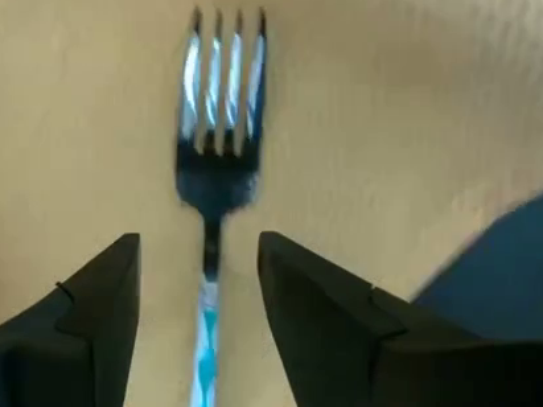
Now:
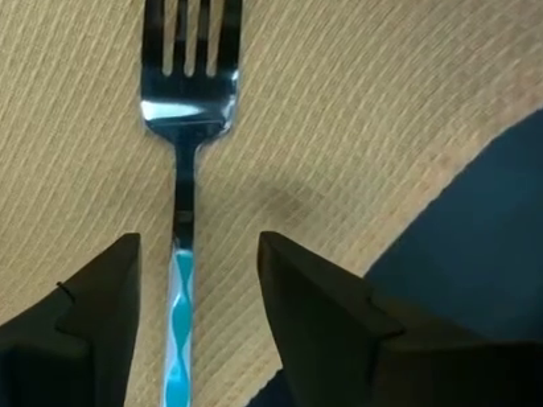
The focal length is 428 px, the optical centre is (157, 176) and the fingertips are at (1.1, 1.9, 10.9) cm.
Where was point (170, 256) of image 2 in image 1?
[199, 313]
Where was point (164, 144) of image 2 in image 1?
[196, 216]
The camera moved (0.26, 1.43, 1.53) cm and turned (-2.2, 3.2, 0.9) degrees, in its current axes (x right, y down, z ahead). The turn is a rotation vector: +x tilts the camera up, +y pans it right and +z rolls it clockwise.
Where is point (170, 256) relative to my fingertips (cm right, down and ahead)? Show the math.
In image 1: (199, 313)
Lens distortion: small
With the camera's turn undone = (199, 313) rotated by (2.2, -3.2, -0.9) degrees = (177, 294)
Parallax in y = 294 - 256 = 38 px
Pixels from centre = 294 - 176 = 118 px
Depth = (focal length × move down - pixels from centre × move ahead) / parallax = (428 × 1.43 - 118 × 1.53) / 38 = (612.04 - 180.54) / 38 = 431.5 / 38 = 11.4 cm
Right of the camera = (x - centre x) × depth / focal length = (170 - 157) × 11.4 / 428 = 0.3 cm
Down from the camera = (y - centre y) × depth / focal length = (256 - 176) × 11.4 / 428 = 2.1 cm
From the fingertips = (right, down, depth) - fingertips = (0.3, 2.1, 11.4) - (1.1, 1.9, 10.9) = (-0.8, 0.2, 0.5) cm
Would the fingertips close on that exact spot? yes
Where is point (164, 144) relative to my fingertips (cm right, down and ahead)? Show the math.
In image 1: (196, 216)
Lens distortion: small
With the camera's turn undone = (196, 216) rotated by (2.2, -3.2, -0.9) degrees = (172, 199)
Parallax in y = 199 - 144 = 55 px
Pixels from centre = 199 - 176 = 23 px
Depth = (focal length × move down - pixels from centre × move ahead) / parallax = (428 × 1.43 - 23 × 1.53) / 55 = (612.04 - 35.19) / 55 = 576.85 / 55 = 10.5 cm
Right of the camera = (x - centre x) × depth / focal length = (164 - 157) × 10.5 / 428 = 0.2 cm
Down from the camera = (y - centre y) × depth / focal length = (144 - 176) × 10.5 / 428 = -0.8 cm
From the fingertips = (right, down, depth) - fingertips = (0.2, -0.8, 10.5) - (1.1, 1.9, 10.9) = (-0.9, -2.7, -0.4) cm
Would the fingertips close on that exact spot? no
